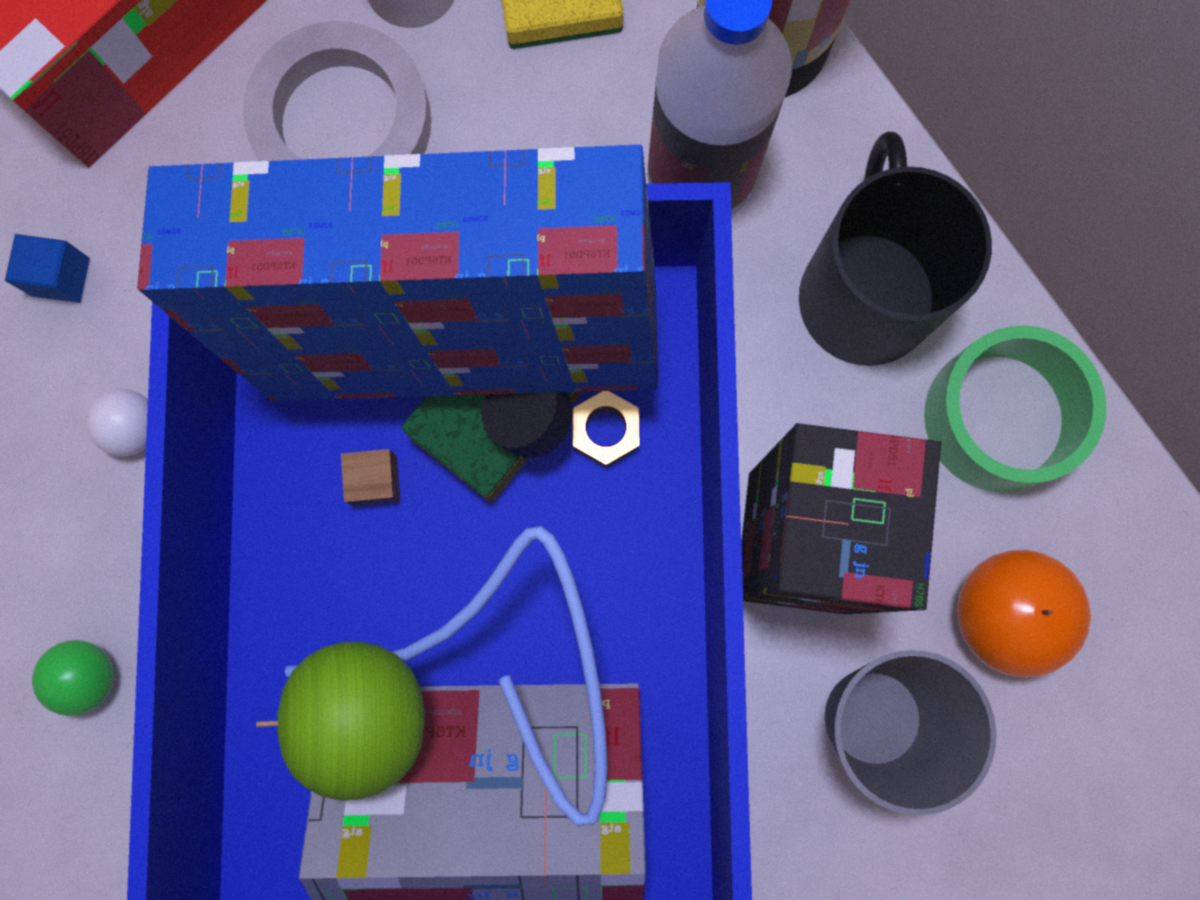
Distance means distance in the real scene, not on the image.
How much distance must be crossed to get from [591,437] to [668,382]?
0.190ft

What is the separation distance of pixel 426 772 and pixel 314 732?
92 mm

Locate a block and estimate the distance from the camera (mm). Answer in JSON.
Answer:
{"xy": [47, 268], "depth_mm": 712}

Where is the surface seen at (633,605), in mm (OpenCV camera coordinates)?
(20, 92, 717)

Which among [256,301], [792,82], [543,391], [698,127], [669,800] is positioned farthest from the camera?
[792,82]

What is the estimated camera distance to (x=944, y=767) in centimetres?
64.9

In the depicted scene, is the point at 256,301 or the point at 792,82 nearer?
the point at 256,301

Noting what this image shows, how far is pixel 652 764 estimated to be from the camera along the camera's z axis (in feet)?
2.31

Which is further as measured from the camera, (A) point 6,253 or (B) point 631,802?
(A) point 6,253

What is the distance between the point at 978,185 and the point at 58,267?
2.958ft

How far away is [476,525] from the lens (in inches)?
28.49

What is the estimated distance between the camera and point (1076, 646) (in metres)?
0.66

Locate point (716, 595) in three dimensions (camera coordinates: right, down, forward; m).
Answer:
(0.062, 0.077, 0.643)

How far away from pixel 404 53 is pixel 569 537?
1.031ft

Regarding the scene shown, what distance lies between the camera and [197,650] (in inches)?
25.96

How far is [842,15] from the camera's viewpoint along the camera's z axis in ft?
2.29

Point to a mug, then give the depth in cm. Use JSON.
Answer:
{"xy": [894, 260], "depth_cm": 74.6}

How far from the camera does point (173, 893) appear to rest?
0.62 meters

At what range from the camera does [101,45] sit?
2.245 ft
